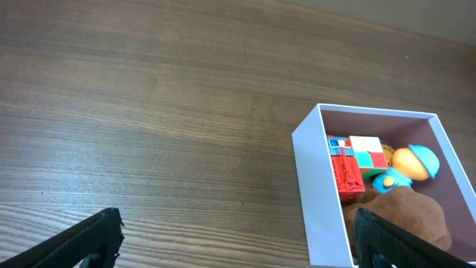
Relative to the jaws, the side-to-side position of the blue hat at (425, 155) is 0.255 m right.
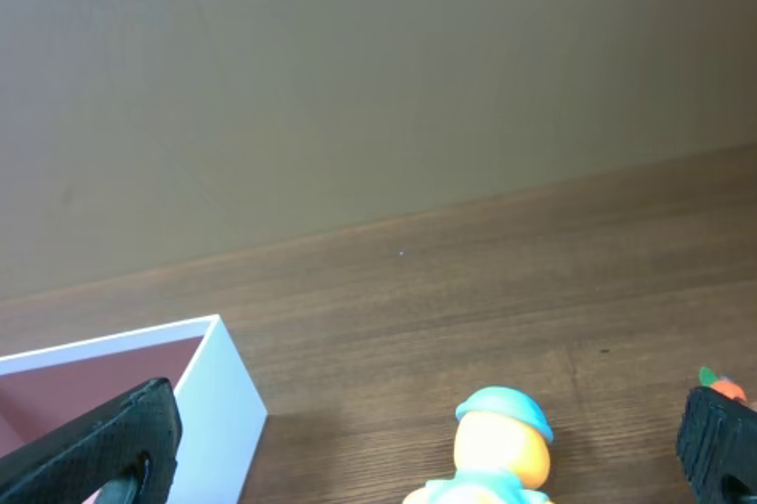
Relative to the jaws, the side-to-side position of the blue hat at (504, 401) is 0.035 m right.
